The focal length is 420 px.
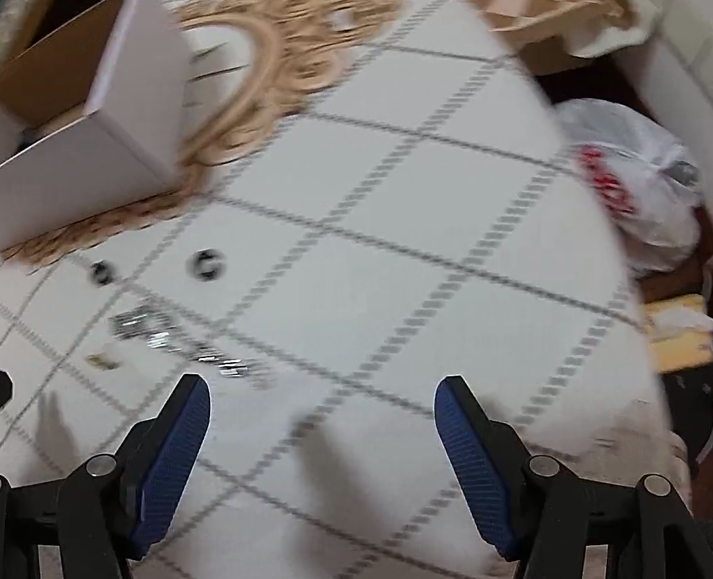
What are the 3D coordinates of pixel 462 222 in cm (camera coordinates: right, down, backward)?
(4.4, -2.7, -16.8)

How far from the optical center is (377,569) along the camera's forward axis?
135 mm

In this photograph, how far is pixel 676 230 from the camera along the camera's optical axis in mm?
447

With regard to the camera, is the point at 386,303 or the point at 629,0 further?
the point at 629,0

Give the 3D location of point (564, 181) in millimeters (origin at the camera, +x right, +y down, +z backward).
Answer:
(93, -46, -164)

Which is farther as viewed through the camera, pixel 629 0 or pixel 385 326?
pixel 629 0

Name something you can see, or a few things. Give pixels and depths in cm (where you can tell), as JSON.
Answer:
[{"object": "white plastic bag", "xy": [635, 180], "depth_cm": 41.6}, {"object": "chain", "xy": [188, 343]}, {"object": "ornate gold-framed mirror", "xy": [271, 39]}]

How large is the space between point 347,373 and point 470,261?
6.5cm

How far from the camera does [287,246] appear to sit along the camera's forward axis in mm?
180

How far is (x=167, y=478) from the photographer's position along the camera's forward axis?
72 millimetres

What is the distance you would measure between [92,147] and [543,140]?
20.8cm

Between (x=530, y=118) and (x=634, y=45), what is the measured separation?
0.589 metres

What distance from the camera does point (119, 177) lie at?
0.593ft

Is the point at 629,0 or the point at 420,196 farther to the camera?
the point at 629,0

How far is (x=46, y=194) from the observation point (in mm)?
178

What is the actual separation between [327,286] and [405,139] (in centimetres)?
7.7

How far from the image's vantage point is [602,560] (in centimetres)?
11.7

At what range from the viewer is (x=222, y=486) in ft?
0.507
